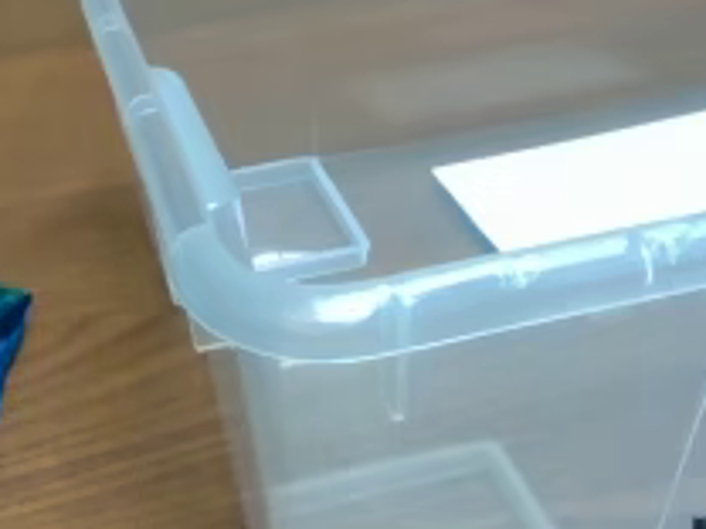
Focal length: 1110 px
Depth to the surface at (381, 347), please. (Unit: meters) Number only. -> 0.186
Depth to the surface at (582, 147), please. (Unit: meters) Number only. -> 0.471
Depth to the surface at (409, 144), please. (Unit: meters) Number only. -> 0.471
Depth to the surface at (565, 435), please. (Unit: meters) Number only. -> 0.230
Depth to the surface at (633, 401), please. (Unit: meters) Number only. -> 0.231
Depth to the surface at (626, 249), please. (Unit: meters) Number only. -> 0.204
